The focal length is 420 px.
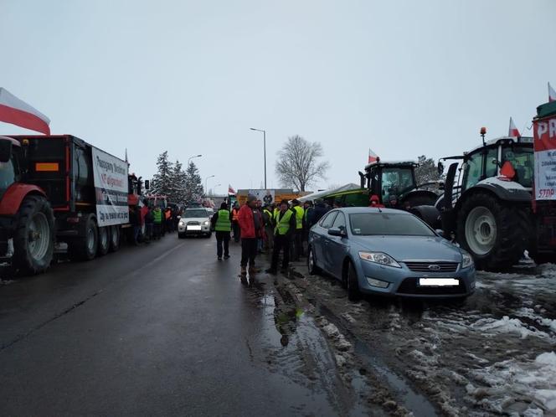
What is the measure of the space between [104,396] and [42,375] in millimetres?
828

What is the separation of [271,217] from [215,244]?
4743 mm

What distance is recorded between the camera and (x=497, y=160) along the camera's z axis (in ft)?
29.3

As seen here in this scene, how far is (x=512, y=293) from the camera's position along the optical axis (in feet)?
22.0

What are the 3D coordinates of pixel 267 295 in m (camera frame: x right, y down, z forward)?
(-0.18, 1.48, 7.21)

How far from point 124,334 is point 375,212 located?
16.1 feet

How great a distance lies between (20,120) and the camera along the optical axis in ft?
35.9

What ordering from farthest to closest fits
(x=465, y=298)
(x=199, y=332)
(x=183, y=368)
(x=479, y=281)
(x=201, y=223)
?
(x=201, y=223) → (x=479, y=281) → (x=465, y=298) → (x=199, y=332) → (x=183, y=368)

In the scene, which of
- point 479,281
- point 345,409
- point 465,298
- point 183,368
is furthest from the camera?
point 479,281

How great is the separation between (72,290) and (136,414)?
5.30 metres

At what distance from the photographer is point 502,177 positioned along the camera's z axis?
28.1ft

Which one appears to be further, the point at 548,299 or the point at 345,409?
the point at 548,299

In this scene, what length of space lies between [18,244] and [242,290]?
484 centimetres

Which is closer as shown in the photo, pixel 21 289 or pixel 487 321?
pixel 487 321

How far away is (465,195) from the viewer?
9.11 meters

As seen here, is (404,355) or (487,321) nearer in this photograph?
(404,355)

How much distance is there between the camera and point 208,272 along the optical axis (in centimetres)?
985

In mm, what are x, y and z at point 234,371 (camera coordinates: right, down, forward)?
(-397, 1469, 3801)

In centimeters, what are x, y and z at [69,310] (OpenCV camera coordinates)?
(-301, 147, 610)

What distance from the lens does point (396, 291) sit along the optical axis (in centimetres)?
571

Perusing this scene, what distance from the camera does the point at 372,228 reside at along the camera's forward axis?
23.8ft

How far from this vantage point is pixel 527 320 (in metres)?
5.26

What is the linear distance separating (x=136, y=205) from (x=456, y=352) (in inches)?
628
